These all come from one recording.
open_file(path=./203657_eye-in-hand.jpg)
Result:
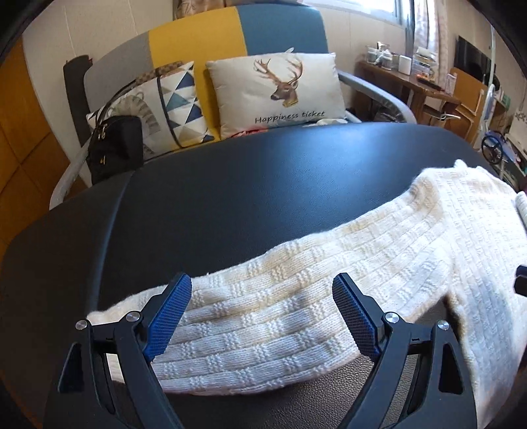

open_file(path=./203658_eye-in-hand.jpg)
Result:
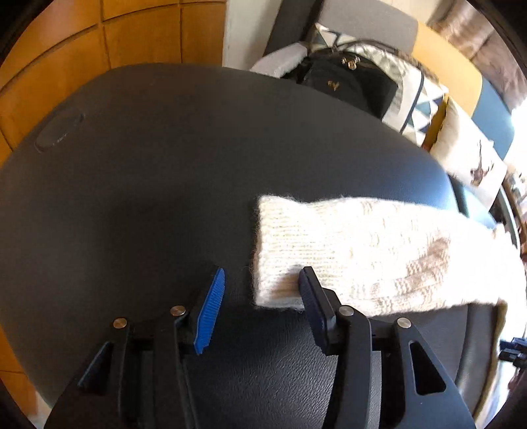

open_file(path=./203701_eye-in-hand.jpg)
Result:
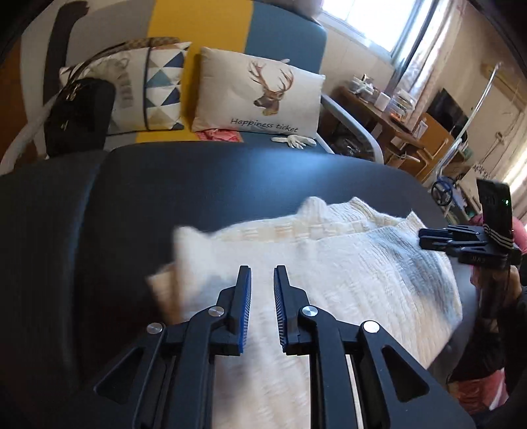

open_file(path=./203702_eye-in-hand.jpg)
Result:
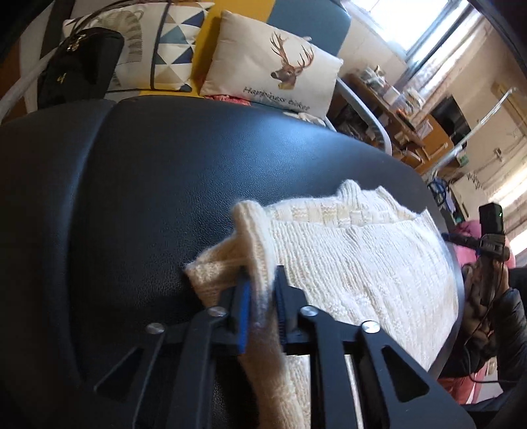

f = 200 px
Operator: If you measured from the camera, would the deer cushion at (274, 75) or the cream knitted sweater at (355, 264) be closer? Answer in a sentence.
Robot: Of the deer cushion at (274, 75) and the cream knitted sweater at (355, 264), the shallower in depth is the cream knitted sweater.
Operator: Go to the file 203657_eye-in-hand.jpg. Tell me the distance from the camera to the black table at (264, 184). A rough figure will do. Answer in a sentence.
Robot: The range from the camera to the black table at (264, 184) is 26cm.
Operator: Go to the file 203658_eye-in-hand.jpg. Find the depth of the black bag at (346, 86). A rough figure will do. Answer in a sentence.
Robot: The depth of the black bag at (346, 86) is 49cm.
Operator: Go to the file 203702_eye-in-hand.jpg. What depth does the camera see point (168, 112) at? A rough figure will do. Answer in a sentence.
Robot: Measured from the camera, point (168, 112) is 19cm away.
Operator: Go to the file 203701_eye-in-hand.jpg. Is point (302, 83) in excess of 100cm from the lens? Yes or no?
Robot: no
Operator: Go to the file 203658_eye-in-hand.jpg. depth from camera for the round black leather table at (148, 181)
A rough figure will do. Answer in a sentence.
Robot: The range from the camera to the round black leather table at (148, 181) is 14cm.
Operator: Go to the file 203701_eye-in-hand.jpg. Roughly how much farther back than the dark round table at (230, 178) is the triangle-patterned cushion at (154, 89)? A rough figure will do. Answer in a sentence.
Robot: From the viewpoint, the triangle-patterned cushion at (154, 89) is farther than the dark round table at (230, 178) by approximately 20cm.
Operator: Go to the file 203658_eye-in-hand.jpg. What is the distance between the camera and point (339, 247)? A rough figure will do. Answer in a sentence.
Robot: Seen from the camera, point (339, 247) lies at a depth of 13cm.
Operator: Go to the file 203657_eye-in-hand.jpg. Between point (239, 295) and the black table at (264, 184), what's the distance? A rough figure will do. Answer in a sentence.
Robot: A string stretched from point (239, 295) to the black table at (264, 184) would measure 15cm.
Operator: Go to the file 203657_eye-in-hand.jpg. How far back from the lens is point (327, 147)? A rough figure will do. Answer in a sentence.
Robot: The depth of point (327, 147) is 30cm.
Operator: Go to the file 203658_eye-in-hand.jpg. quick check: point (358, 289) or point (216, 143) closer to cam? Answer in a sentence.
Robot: Checking point (358, 289) against point (216, 143), the one with less depth is point (358, 289).
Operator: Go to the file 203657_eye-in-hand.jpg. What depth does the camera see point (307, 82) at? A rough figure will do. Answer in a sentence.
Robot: The distance from the camera to point (307, 82) comes out to 61cm.
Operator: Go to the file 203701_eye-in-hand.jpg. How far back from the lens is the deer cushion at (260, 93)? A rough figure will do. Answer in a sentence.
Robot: Measured from the camera, the deer cushion at (260, 93) is 60cm away.
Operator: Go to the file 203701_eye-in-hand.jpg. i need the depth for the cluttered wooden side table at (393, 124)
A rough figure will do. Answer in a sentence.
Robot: The range from the camera to the cluttered wooden side table at (393, 124) is 92cm.
